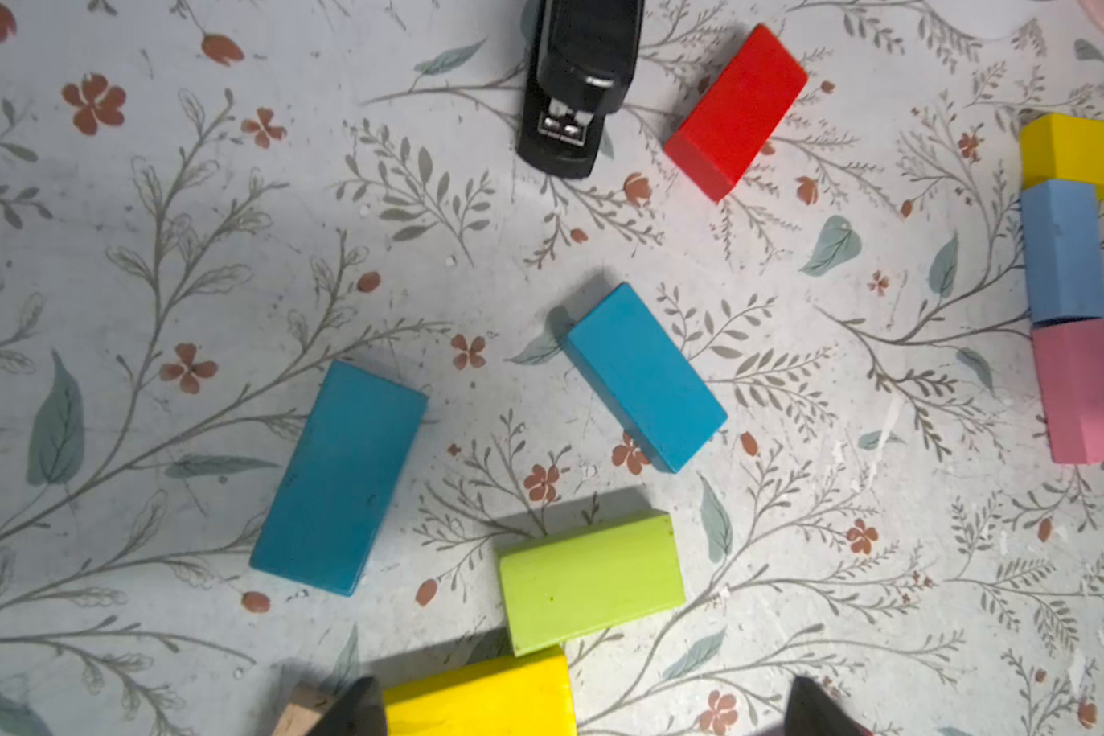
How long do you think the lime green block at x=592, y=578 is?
I'd say 2.3 inches.

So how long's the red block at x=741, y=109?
close to 2.4 inches

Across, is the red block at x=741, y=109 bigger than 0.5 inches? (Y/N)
Y

